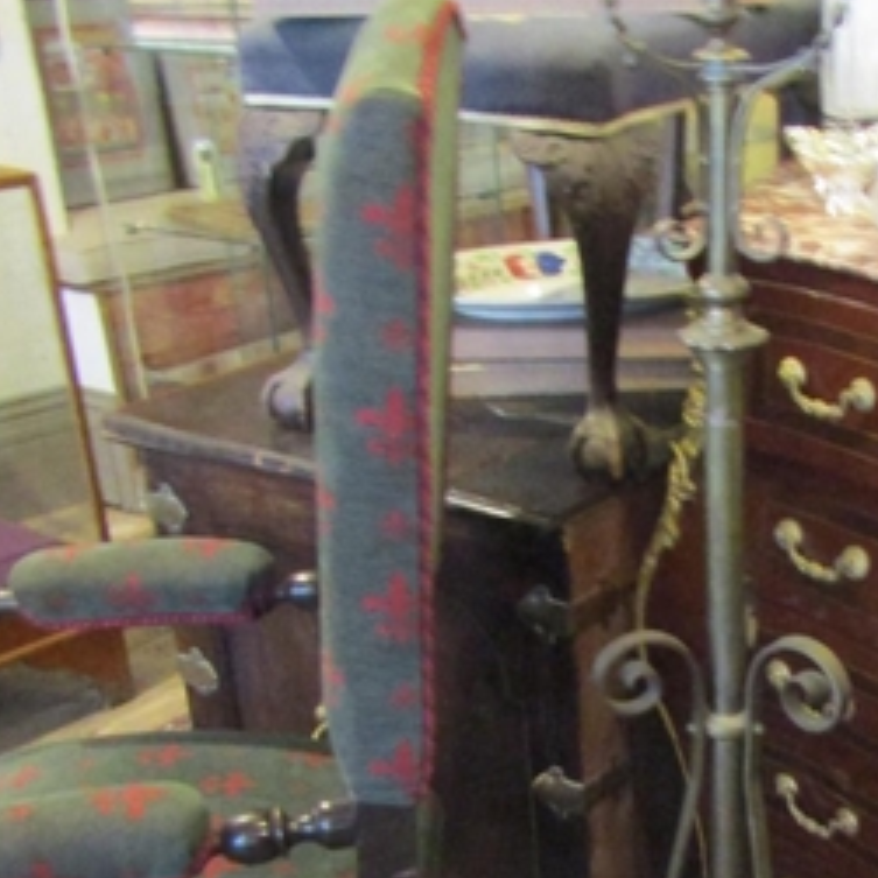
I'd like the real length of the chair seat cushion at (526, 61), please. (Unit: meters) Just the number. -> 0.54
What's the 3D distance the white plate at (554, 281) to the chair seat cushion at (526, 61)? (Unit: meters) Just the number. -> 0.61
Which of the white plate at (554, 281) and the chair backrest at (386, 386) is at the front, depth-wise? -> chair backrest
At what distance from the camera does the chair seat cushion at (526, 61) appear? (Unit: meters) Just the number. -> 2.31
